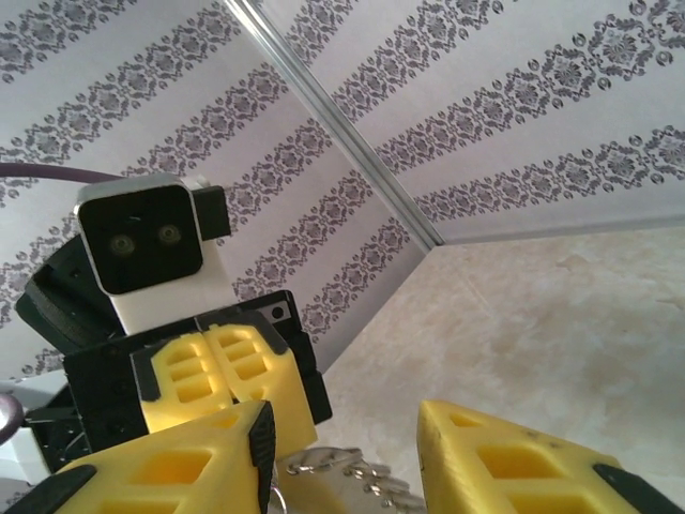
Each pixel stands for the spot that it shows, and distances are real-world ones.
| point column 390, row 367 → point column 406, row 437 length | 6.0 in. |
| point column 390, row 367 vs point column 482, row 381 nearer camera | Point column 482, row 381. |
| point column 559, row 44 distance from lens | 18.1 in. |
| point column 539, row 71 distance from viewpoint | 19.6 in. |
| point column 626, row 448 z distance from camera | 13.0 in. |
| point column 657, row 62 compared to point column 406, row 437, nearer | Point column 657, row 62. |
